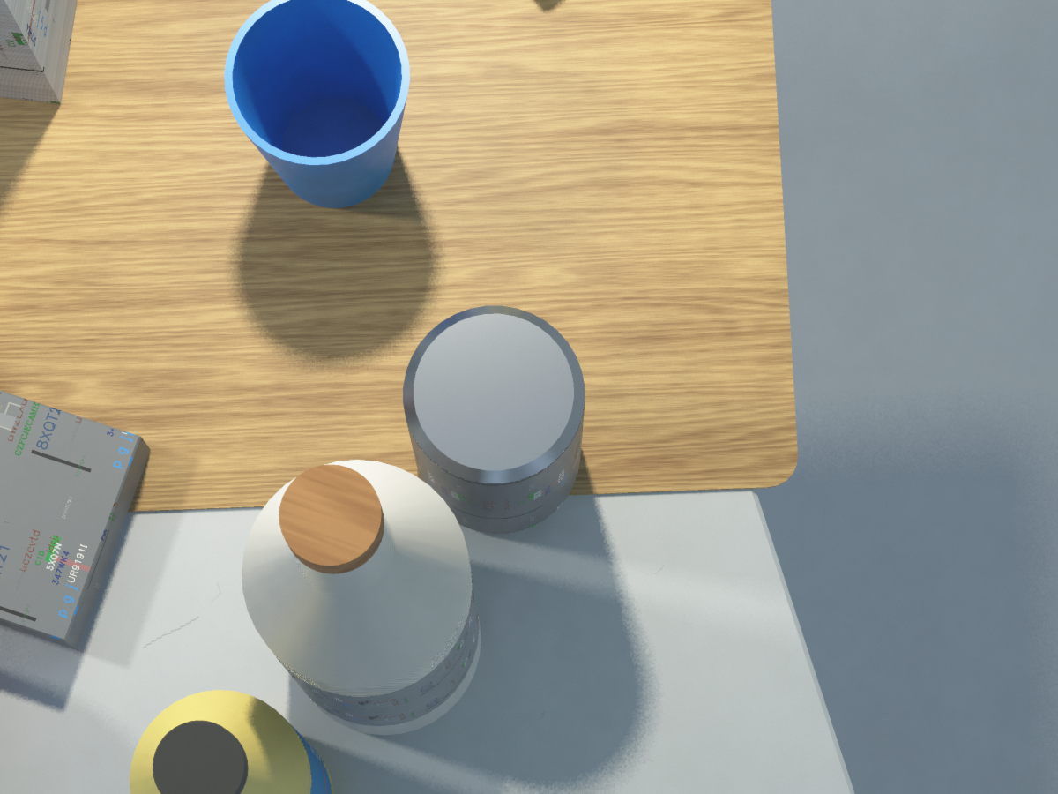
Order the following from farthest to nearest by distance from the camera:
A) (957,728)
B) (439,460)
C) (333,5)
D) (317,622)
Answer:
1. (957,728)
2. (333,5)
3. (439,460)
4. (317,622)

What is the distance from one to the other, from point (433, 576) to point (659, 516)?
23.3 centimetres

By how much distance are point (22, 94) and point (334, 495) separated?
0.40m

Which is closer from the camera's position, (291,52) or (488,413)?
(488,413)

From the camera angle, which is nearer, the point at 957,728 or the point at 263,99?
the point at 263,99

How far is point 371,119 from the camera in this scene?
1140 mm

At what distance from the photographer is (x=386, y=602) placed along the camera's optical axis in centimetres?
87.6

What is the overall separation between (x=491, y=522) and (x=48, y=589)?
0.17m

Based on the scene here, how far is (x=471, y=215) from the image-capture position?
3.726 ft

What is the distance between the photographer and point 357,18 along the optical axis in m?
1.06

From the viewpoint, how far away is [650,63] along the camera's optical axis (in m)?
1.15

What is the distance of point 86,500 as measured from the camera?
108.2 cm

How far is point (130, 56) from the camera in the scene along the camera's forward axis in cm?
115.0

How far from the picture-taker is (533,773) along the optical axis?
1.09 m

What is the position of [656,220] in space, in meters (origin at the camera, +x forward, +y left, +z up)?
(1.135, -0.052, 0.072)

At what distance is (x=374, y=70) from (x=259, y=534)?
10.21 inches

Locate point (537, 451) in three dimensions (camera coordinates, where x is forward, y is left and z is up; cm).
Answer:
(99.1, -0.3, -1.9)
